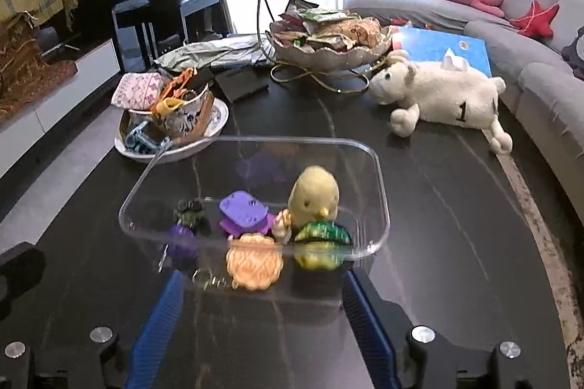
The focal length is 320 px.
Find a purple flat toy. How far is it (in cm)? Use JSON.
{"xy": [244, 212], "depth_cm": 34.7}
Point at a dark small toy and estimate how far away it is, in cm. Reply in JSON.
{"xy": [190, 212], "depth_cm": 36.8}
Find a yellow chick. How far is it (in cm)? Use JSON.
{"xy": [316, 195], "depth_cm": 28.8}
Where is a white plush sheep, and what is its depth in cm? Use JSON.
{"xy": [441, 97], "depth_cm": 47.8}
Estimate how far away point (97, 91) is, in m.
1.471
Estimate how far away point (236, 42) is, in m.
0.854
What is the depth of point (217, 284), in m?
0.307
